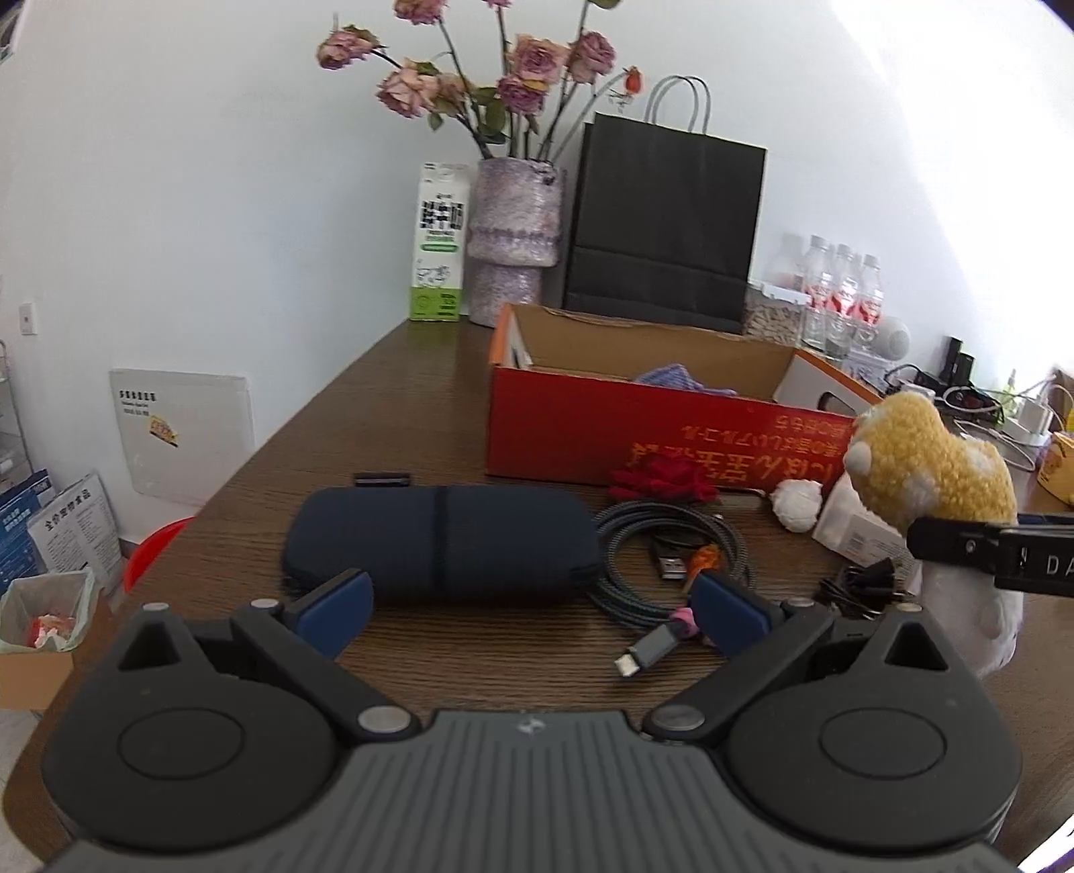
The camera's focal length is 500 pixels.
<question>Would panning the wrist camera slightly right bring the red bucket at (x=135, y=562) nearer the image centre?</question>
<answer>No.</answer>
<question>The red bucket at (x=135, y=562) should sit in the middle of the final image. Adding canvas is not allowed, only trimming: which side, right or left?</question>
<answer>Right.</answer>
